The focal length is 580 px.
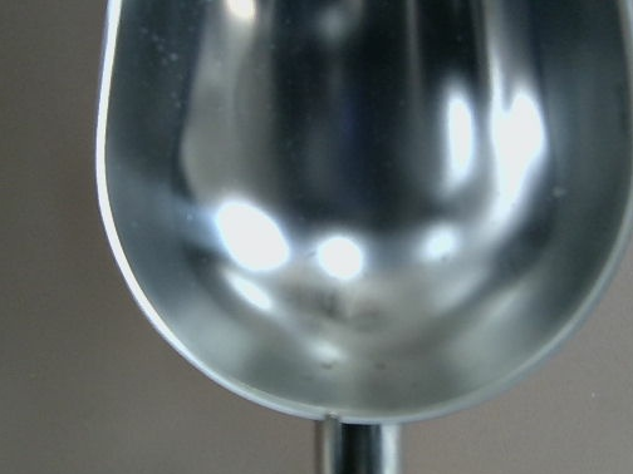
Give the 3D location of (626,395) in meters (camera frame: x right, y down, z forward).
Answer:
(0.111, 0.057, 0.212)

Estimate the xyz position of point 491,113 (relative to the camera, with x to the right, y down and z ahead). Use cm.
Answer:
(4.3, -3.0, 14.3)

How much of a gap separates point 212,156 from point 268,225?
0.071ft

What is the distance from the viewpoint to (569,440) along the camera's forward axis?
21.6cm

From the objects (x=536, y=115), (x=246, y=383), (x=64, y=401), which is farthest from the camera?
(x=64, y=401)

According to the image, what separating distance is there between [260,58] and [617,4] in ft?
0.277

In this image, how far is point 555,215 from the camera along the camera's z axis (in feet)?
0.459

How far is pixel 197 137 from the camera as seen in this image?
0.459 ft

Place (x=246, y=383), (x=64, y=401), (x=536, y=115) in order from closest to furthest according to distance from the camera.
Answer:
1. (x=246, y=383)
2. (x=536, y=115)
3. (x=64, y=401)

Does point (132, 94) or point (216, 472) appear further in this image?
point (216, 472)

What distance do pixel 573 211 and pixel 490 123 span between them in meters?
0.029

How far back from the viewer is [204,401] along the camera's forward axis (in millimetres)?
206

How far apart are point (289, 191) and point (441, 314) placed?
0.047 metres

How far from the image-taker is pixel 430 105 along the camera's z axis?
14.3cm

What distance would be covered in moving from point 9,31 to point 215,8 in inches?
3.07

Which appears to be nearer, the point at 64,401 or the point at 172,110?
the point at 172,110

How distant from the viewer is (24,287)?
0.193m

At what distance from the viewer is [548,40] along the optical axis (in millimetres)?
140

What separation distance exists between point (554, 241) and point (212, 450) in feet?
0.460

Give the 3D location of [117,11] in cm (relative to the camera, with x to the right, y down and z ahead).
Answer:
(-4.5, -5.1, 12.8)

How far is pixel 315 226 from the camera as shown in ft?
0.472

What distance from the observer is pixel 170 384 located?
20.4cm

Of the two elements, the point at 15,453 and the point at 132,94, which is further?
the point at 15,453
